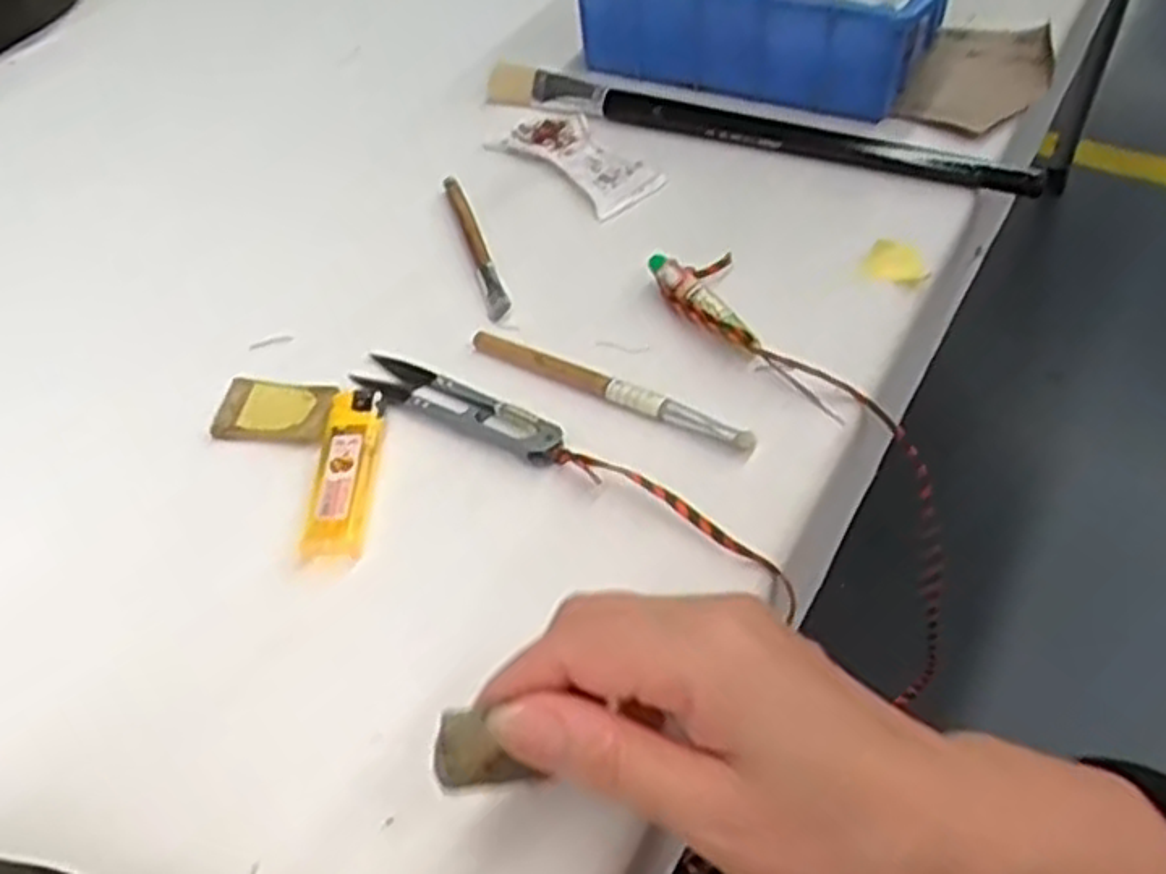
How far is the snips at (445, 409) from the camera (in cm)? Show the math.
Opposite edges: (351, 375), (555, 459)
True size across the line of sight ≈ 9.0 cm
Size in pixels = √((555 − 351)² + (459 − 375)²) = 221 px
Focal length ≈ 1030 px
Distance from the camera = focal length × true size ÷ size in pixels = 1030 × 9.0 ÷ 221 = 41.9 cm
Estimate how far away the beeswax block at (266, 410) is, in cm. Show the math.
Opposite edges: (218, 407), (326, 418)
True size across the line of sight ≈ 4.5 cm
Size in pixels = √((326 − 218)² + (418 − 407)²) = 109 px
Distance from the camera = focal length × true size ÷ size in pixels = 1030 × 4.5 ÷ 109 = 42.5 cm
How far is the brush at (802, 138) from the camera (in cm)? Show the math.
Opposite edges: (487, 78), (1046, 181)
True size across the line of sight ≈ 30.0 cm
Size in pixels = √((1046 − 487)² + (181 − 78)²) = 568 px
Distance from the camera = focal length × true size ÷ size in pixels = 1030 × 30.0 ÷ 568 = 54.4 cm
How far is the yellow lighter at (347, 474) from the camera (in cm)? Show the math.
Opposite edges: (362, 388), (328, 558)
True size across the line of sight ≈ 6.6 cm
Size in pixels = √((362 − 328)² + (558 − 388)²) = 173 px
Distance from the camera = focal length × true size ÷ size in pixels = 1030 × 6.6 ÷ 173 = 39.3 cm
